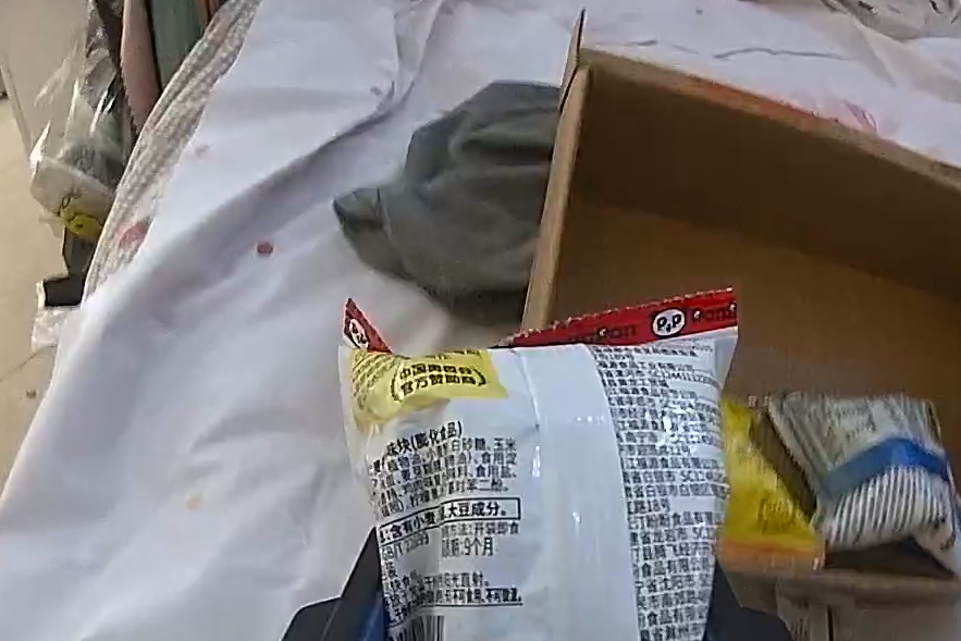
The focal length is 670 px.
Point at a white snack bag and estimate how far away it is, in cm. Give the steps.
Position in the image: (545, 534)
Endpoints: (382, 576), (712, 576)
Size in pixels = 712 - 382 = 330 px
Real size: about 4.9 cm
Distance = focal length * real size / size in pixels = 670 * 4.9 / 330 = 9.9 cm
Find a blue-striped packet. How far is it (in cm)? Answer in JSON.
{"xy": [883, 480], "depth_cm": 27.2}
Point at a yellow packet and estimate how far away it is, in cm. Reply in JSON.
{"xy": [763, 502], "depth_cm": 24.6}
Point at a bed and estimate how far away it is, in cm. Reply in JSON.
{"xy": [186, 469], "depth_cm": 28.2}
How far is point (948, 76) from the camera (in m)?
0.685
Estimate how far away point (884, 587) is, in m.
0.219
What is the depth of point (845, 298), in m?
0.350
